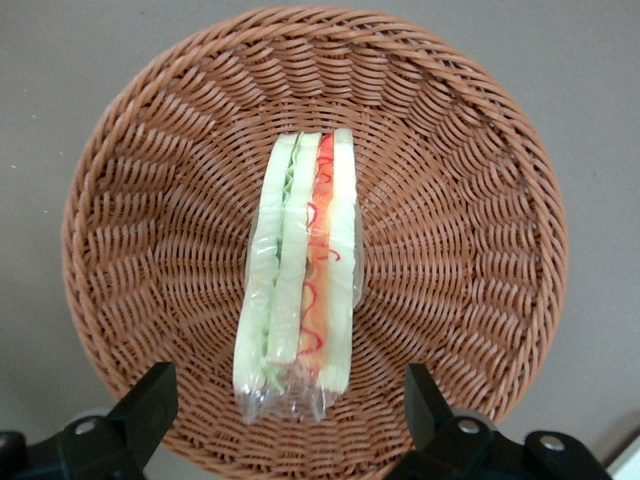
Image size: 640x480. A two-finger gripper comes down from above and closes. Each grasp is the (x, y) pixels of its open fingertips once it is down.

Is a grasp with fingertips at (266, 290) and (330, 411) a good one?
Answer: No

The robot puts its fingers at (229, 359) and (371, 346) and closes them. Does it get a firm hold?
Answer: Yes

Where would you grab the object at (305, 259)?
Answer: [[229, 323], [371, 302]]

